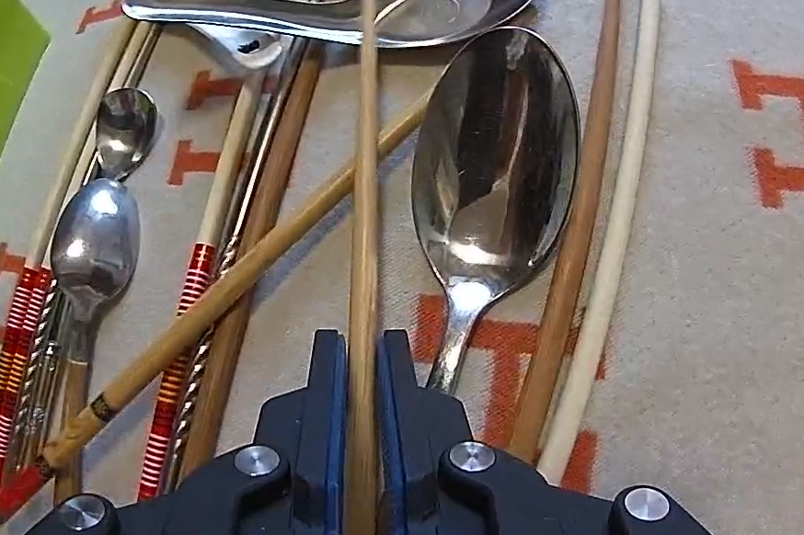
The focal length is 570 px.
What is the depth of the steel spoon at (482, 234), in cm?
13.5
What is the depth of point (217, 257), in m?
0.16
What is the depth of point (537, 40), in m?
0.12
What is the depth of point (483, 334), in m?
0.13
